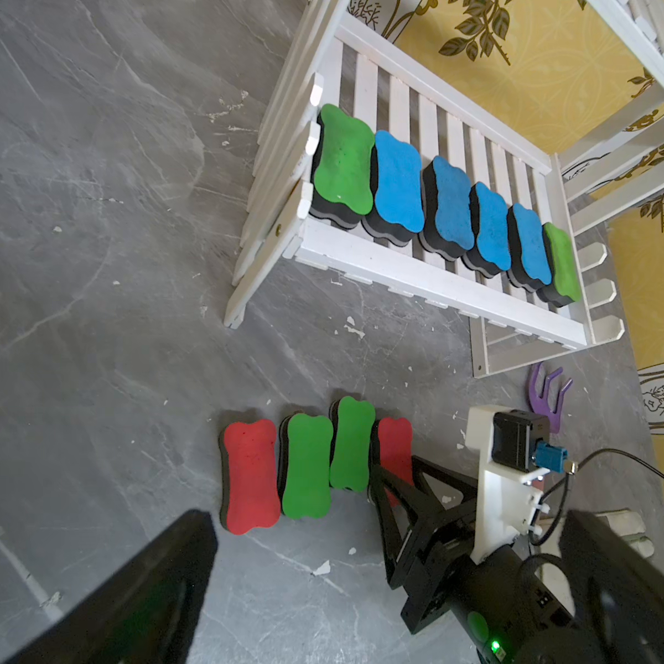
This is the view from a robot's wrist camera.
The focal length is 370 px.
### the red eraser at (248, 441), width
about 3.6 centimetres

